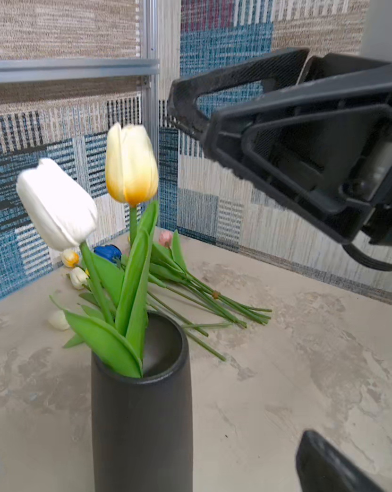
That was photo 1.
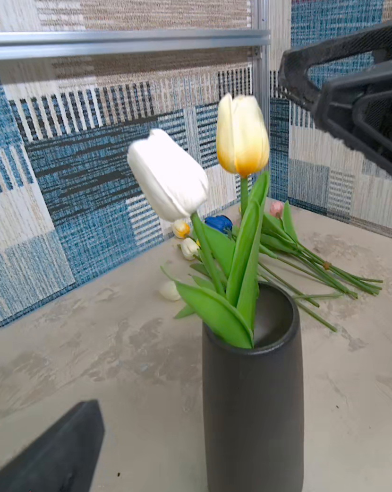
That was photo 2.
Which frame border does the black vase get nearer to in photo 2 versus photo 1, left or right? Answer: Right.
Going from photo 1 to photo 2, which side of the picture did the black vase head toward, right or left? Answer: Right.
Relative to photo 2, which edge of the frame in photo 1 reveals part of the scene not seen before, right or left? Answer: Right.
